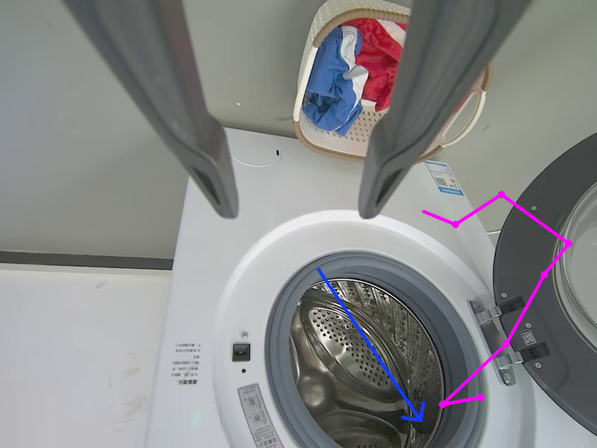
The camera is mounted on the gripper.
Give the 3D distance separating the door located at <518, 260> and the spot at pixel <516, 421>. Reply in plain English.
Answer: Somewhere around 24.0 cm.
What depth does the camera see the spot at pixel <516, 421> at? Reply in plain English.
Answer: The camera is 43.1 cm from the spot at pixel <516, 421>.
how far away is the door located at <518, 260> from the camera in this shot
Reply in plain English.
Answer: Maybe 48.4 cm.
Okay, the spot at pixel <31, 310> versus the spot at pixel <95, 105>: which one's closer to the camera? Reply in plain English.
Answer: The spot at pixel <95, 105>, it seems.
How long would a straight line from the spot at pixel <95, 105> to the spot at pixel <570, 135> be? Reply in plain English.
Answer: They're about 115.7 cm apart.
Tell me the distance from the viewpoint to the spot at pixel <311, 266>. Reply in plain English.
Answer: Roughly 50.3 cm.
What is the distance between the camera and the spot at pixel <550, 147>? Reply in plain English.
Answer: It's roughly 82.2 cm from the lens.
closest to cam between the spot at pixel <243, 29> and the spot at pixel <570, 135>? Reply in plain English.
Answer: The spot at pixel <243, 29> is the nearer one.
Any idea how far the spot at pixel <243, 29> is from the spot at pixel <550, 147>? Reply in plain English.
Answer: Straight line: 85.2 cm.
